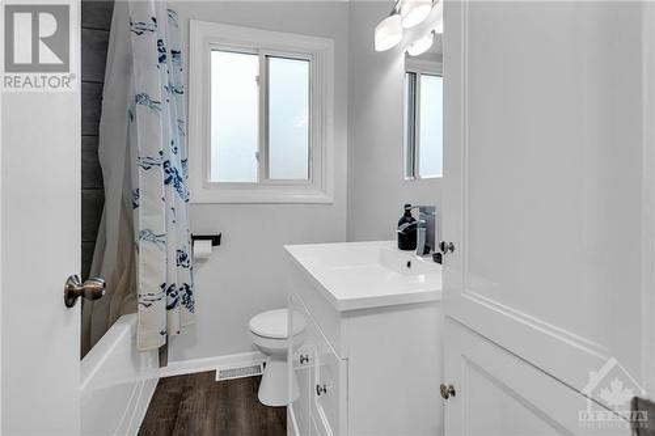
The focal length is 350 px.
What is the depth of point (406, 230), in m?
1.445
